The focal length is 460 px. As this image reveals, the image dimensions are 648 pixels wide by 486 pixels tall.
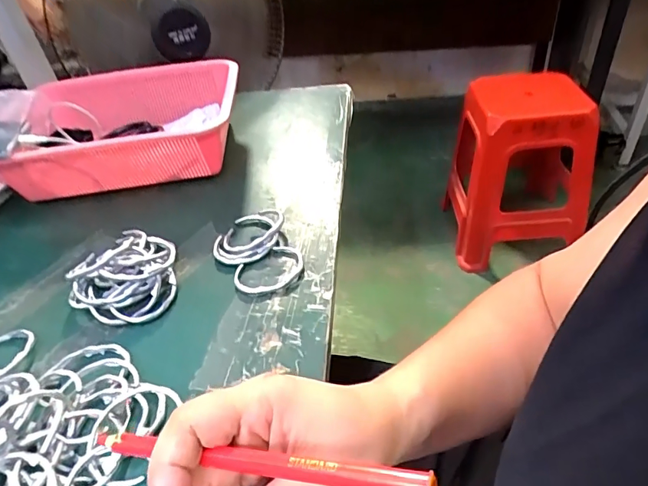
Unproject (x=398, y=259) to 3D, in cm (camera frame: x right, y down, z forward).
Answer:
(24.3, 5.4, 148.0)

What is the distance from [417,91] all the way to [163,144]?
6.722ft

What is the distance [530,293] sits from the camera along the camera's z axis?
1.077 ft

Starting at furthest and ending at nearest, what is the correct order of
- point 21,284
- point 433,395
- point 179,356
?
point 21,284 → point 179,356 → point 433,395

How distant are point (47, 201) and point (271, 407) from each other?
0.505m

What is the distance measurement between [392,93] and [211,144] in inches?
78.39

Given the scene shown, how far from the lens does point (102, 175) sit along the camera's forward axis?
55.8cm

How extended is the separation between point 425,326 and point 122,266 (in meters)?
1.036

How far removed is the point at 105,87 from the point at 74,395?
0.487m

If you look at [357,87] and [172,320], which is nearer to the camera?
[172,320]

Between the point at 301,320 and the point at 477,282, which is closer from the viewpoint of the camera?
the point at 301,320

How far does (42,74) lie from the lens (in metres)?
0.666

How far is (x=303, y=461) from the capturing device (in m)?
0.177

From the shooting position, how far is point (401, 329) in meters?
1.318

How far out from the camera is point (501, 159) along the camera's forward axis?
126.0cm

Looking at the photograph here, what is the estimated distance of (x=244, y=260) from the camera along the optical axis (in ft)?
1.507

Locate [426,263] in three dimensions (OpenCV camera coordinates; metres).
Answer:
(0.342, 0.068, 1.508)

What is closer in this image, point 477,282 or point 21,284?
point 21,284

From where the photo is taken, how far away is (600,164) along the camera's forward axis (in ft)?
6.100

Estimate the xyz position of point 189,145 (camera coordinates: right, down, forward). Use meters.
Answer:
(-0.150, -0.109, 0.528)

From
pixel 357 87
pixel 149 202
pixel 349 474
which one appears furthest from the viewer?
pixel 357 87

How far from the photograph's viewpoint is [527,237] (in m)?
1.346

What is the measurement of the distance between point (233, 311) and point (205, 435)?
0.227m
